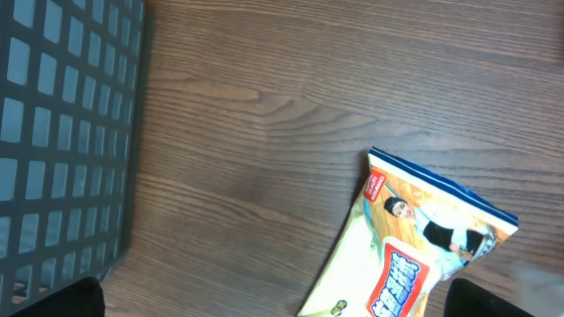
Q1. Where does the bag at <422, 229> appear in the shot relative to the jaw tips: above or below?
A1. above

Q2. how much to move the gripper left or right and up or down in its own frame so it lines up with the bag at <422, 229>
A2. right: 13.4 cm; down: 9.0 cm

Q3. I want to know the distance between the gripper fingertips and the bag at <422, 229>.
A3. approx 23.0 cm

